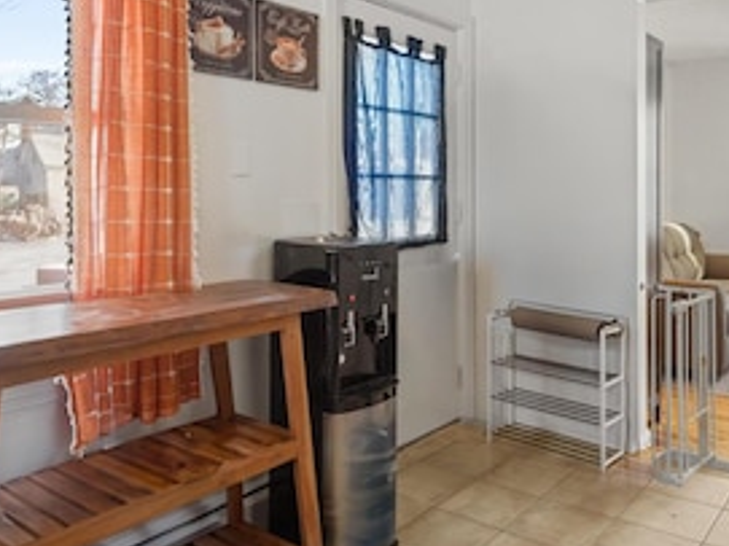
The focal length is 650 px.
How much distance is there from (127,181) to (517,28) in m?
2.28

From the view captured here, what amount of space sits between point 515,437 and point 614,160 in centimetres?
153

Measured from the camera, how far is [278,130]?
2592 millimetres

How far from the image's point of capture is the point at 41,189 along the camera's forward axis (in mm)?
2088

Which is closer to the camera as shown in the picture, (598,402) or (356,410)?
(356,410)

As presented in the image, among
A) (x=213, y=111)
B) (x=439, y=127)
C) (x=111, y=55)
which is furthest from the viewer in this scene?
(x=439, y=127)

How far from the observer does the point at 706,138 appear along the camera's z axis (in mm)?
6075

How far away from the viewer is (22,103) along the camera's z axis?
1991 millimetres

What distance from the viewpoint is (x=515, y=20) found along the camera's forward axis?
3.36 meters

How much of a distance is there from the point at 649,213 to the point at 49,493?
2729mm

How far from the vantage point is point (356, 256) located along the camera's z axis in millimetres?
2349

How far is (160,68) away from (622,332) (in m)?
2.32

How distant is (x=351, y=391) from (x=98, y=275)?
2.93 ft

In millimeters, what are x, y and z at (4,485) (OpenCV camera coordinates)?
(-906, 524, 1942)

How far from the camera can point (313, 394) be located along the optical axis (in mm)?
2393

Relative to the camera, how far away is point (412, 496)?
2933mm

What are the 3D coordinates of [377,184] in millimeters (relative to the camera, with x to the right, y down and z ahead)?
(89, -441, 3099)

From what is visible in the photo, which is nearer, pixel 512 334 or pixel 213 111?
pixel 213 111

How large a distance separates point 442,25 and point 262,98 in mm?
1352

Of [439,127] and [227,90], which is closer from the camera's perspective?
[227,90]

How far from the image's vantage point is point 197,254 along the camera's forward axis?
2.35m

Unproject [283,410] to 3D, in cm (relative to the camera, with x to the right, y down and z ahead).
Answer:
(-26, 47, 252)

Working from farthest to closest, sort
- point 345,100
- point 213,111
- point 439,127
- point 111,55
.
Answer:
point 439,127
point 345,100
point 213,111
point 111,55
